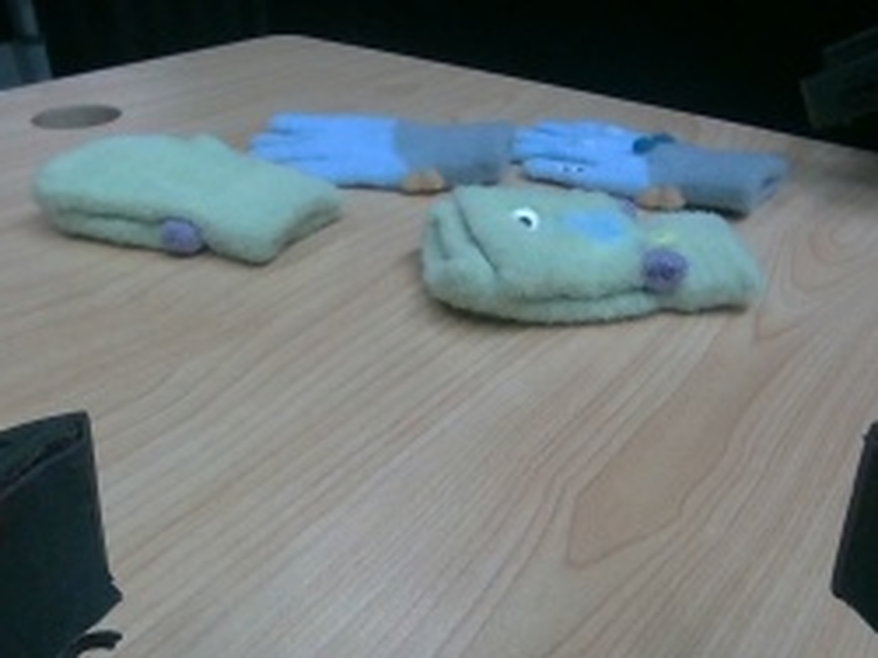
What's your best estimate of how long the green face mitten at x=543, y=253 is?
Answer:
12 cm.
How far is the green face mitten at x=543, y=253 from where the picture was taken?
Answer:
25 cm.
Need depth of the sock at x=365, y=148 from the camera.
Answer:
37 cm.
